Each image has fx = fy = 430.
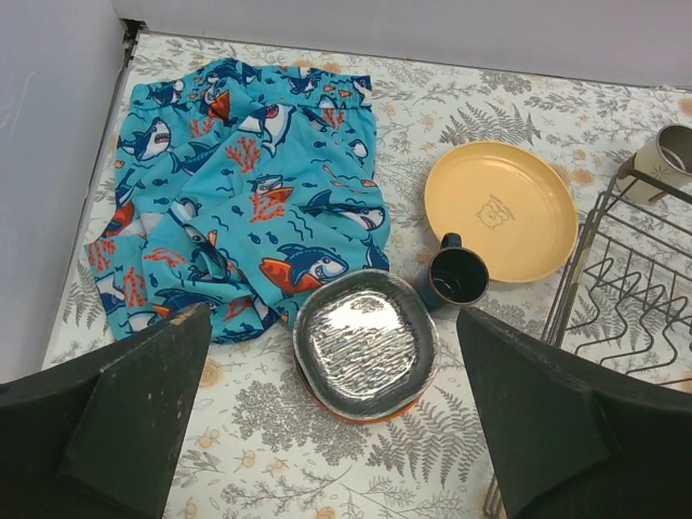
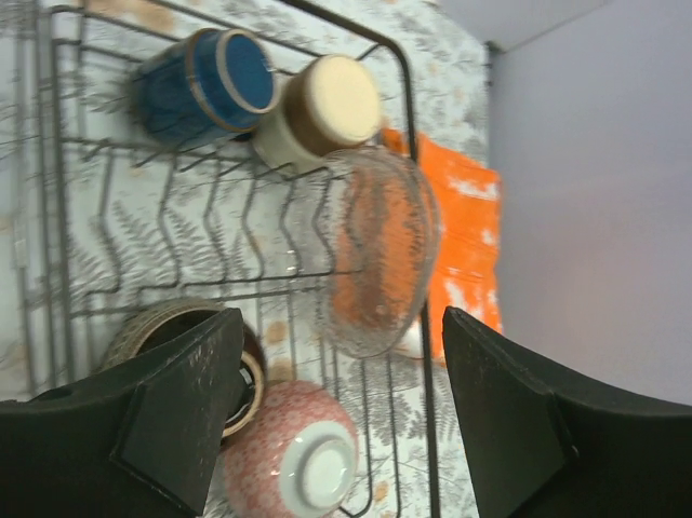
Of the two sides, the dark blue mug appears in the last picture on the left.
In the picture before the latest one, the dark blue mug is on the right.
